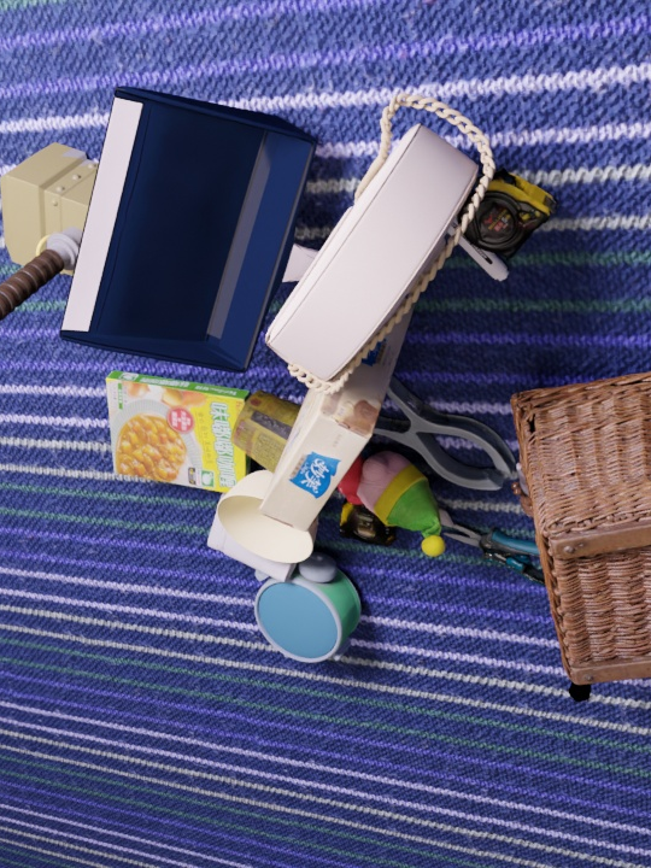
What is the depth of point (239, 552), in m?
1.317
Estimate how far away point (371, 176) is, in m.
0.871
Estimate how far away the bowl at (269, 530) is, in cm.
126.1
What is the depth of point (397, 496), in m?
1.139
